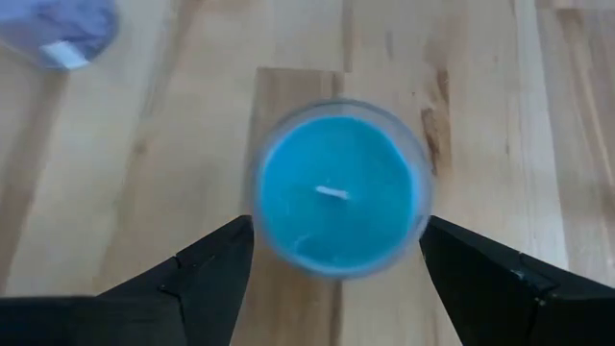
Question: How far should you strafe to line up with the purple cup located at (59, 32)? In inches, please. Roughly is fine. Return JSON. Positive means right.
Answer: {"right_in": -5}

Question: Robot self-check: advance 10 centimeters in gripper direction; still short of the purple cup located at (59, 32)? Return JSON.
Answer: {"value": false}

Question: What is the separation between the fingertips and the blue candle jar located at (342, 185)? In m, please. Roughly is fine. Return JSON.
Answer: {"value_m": 0.02}

